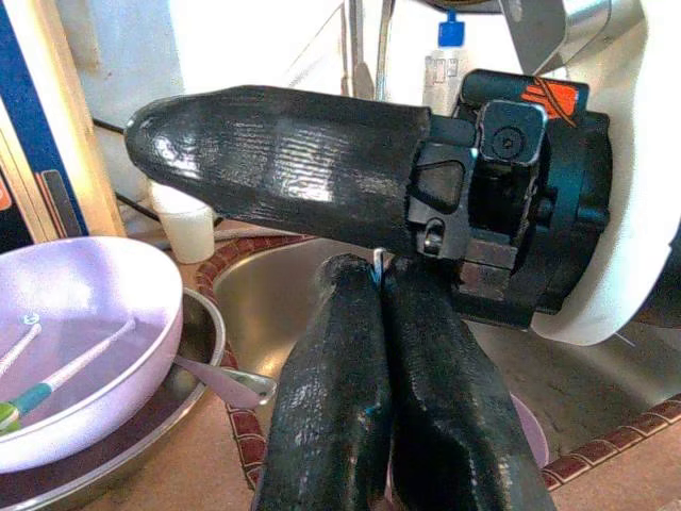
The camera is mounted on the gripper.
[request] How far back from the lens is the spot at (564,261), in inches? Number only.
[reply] 3.5
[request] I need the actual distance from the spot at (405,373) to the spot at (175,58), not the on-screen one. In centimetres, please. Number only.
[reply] 45.4
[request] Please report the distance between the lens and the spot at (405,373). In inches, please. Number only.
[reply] 2.5
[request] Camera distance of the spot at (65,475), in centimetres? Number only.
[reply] 19.1
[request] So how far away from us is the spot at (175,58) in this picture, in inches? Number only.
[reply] 16.7
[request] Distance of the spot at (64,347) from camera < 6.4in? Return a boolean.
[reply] false
